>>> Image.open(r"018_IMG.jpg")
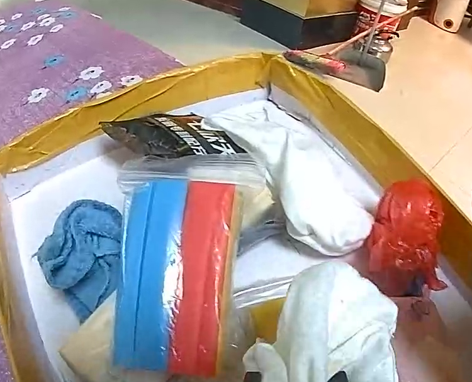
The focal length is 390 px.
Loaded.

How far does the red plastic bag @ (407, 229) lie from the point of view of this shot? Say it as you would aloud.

Eighteen centimetres

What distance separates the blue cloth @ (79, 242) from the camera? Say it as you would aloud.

Seventeen centimetres

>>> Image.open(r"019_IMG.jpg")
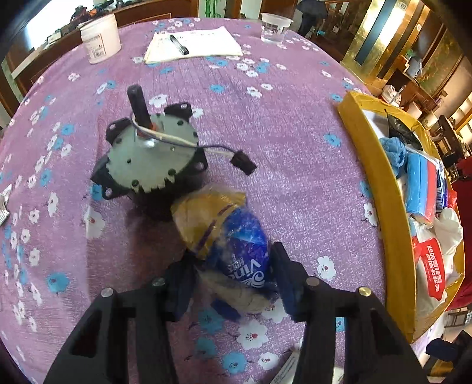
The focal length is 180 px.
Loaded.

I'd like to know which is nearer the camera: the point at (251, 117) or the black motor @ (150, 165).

The black motor @ (150, 165)

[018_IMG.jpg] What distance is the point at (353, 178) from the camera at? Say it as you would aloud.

Twenty-six centimetres

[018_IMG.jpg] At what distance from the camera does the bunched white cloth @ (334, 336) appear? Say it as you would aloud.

Eleven centimetres

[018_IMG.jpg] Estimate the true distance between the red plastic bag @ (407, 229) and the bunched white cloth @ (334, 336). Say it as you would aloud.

Ten centimetres

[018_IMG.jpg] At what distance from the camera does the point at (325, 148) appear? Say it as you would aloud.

Twenty-eight centimetres

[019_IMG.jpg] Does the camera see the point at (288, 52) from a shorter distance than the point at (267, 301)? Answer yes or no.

No

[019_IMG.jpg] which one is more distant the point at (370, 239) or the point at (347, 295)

The point at (370, 239)

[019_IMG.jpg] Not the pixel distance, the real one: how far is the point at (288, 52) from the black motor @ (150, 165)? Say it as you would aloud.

Thirty-nine centimetres

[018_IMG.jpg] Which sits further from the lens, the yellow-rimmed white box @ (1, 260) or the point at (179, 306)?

The yellow-rimmed white box @ (1, 260)

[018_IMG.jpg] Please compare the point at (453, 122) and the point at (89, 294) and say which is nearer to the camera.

The point at (89, 294)

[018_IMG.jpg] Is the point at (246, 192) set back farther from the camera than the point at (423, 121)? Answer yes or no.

No

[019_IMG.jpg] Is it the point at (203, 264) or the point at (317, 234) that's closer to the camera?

The point at (203, 264)

